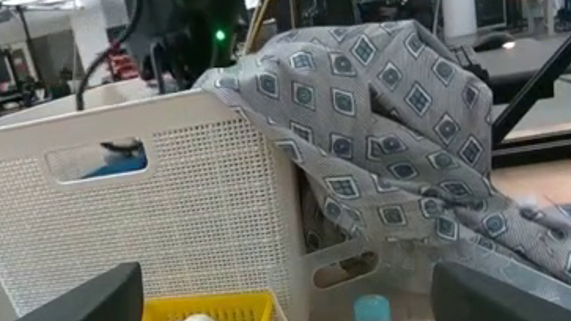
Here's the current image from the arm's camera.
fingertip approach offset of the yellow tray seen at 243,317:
24.5 cm
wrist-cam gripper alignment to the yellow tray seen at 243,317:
Left 1.2 cm; down 17.3 cm
